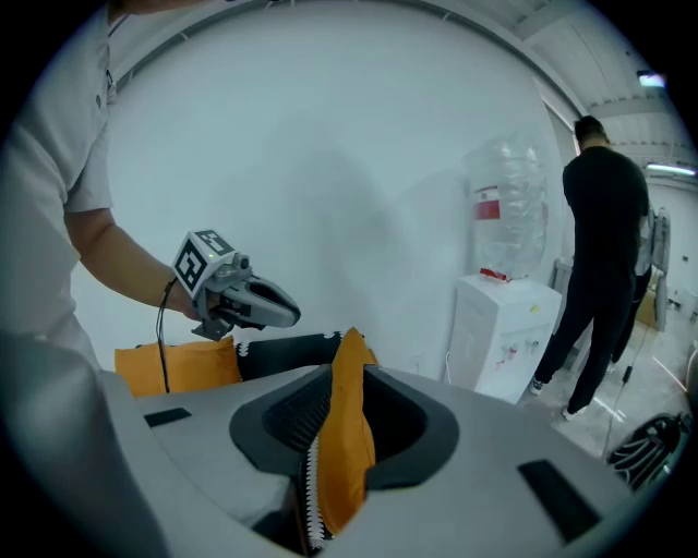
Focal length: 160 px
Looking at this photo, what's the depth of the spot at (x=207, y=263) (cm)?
16.5 centimeters
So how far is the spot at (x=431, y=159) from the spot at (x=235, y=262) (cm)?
78.4 centimeters
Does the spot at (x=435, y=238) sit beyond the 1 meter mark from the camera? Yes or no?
no
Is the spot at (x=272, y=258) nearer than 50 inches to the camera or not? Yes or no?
yes
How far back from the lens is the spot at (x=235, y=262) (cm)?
22.3 centimeters
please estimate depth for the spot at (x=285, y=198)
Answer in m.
0.549 meters
